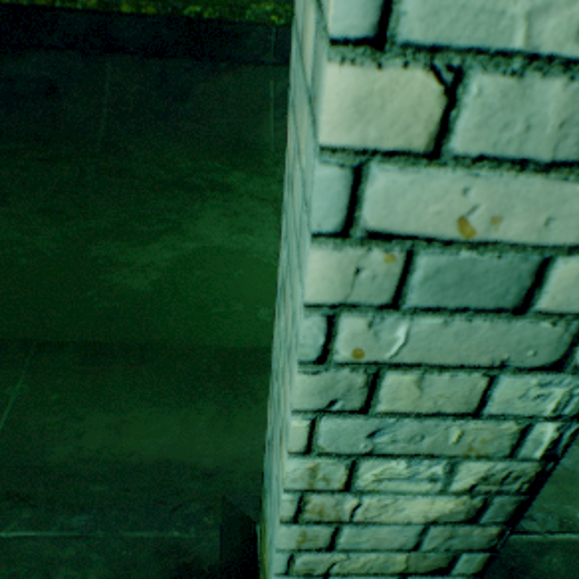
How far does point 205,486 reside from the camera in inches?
87.6

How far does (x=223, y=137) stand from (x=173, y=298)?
1760 millimetres

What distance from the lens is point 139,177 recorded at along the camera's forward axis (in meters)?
4.58

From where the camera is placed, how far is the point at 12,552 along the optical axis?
1.83 m

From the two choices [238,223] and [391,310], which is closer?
[391,310]

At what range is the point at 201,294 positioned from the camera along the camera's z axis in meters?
3.78

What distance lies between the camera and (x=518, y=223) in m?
0.70

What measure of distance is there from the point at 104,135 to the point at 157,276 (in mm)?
1550

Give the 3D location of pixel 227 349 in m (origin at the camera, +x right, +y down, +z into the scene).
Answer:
(-0.32, 0.33, 3.22)

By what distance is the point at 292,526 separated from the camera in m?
1.03

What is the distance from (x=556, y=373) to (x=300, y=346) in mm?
349

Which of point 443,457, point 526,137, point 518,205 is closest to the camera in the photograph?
point 526,137

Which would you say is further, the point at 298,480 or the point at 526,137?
the point at 298,480

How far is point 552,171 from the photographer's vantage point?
0.66 metres

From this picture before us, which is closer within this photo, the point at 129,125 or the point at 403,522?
the point at 403,522

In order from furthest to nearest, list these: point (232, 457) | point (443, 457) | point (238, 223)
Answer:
1. point (238, 223)
2. point (232, 457)
3. point (443, 457)

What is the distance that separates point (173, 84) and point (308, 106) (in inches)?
190

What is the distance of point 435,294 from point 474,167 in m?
0.15

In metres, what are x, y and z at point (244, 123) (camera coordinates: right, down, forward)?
(-0.34, -1.19, 5.18)

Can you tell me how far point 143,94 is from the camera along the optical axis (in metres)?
5.23

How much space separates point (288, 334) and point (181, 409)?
1.97 meters

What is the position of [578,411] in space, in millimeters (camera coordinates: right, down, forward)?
(411, 178, 888)

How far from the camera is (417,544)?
109 cm
